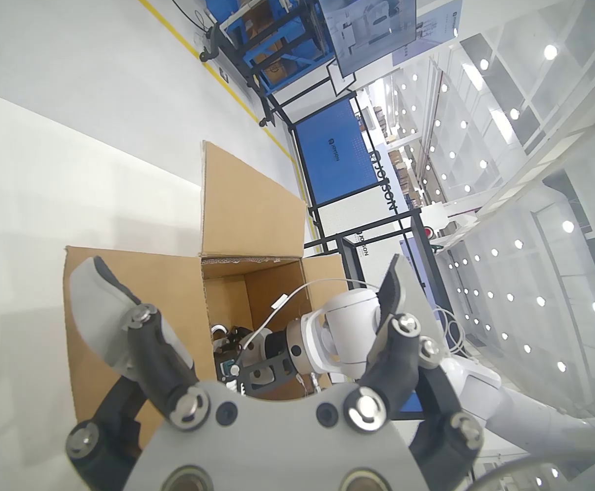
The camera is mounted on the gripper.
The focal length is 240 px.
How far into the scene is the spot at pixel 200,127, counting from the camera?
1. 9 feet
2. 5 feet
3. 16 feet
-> 2
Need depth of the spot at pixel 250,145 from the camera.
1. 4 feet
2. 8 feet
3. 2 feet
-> 2
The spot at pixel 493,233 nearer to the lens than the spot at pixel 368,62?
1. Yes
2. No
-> 2
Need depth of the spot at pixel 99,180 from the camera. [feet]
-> 1 foot
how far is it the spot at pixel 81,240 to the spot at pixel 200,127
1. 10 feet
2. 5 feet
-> 2
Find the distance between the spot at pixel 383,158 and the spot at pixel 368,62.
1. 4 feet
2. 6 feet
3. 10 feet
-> 1
